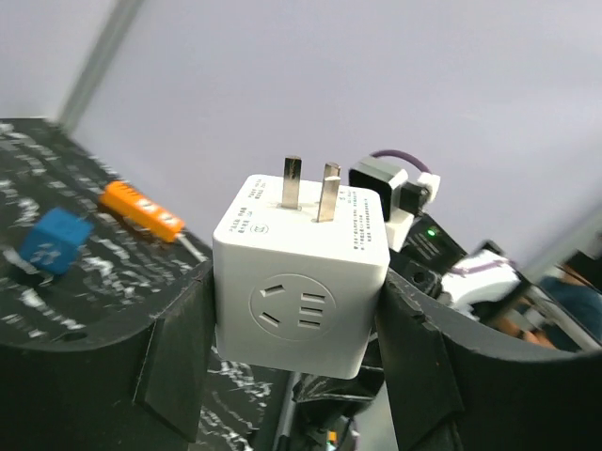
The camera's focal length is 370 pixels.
Comparing how far pixel (547, 261) and pixel (394, 219) are from the camera, the farther is pixel (547, 261).
Relative to the camera, pixel (478, 22) sits at a depth of 688 mm.
Seen from the camera, pixel (115, 230) lies further off than pixel (86, 392) by about 614 mm.
Pixel (478, 22) and pixel (394, 219) sit about 608 mm from each other.
